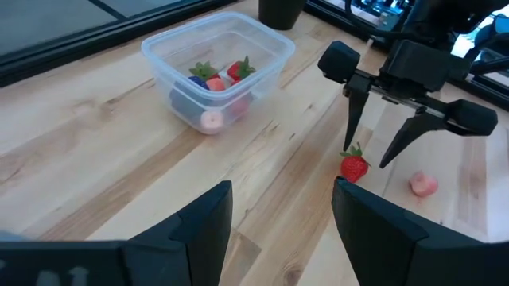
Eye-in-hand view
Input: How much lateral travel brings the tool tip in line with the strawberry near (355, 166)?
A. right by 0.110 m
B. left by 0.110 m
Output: A
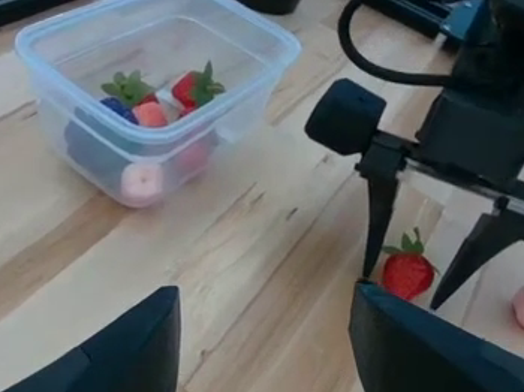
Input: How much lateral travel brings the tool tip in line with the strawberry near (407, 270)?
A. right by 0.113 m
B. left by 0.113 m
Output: A
